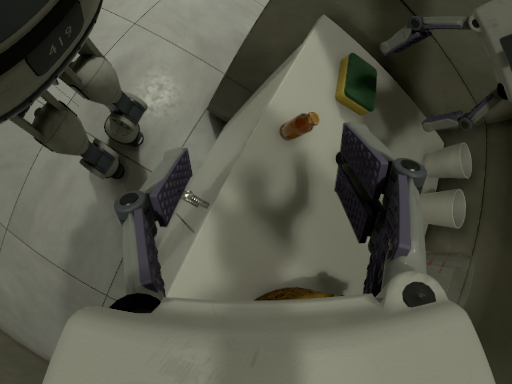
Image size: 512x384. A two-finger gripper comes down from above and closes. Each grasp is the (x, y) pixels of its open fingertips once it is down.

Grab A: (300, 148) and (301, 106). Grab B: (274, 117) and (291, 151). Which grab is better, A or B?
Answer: A

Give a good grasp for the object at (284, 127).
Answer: [[290, 110], [307, 142]]

